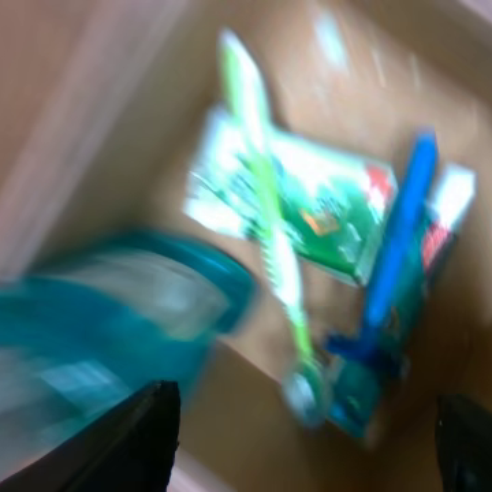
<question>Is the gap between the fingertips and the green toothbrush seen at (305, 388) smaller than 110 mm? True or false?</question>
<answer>False</answer>
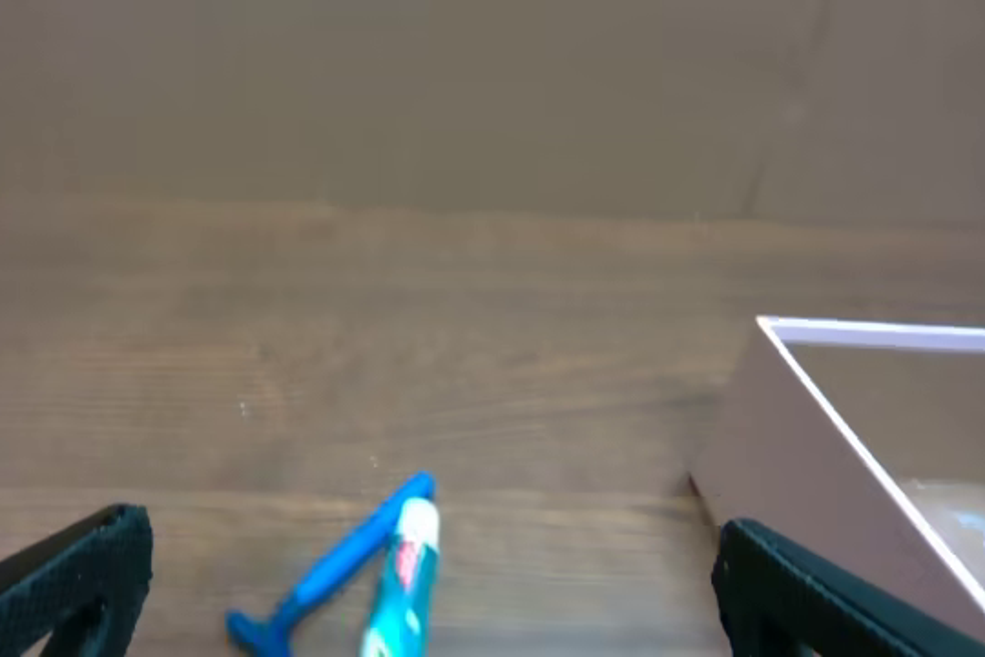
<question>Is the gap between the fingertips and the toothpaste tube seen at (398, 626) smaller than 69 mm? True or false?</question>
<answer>False</answer>
